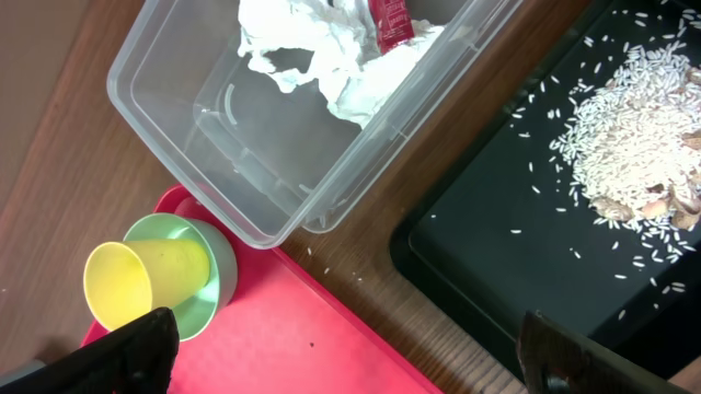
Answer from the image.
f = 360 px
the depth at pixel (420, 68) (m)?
0.195 m
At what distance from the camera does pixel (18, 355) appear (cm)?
47.3 cm
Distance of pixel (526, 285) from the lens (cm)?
27.2 cm
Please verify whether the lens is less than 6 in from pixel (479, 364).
no
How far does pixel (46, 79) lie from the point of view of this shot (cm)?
42.7 cm
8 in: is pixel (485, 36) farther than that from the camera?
yes
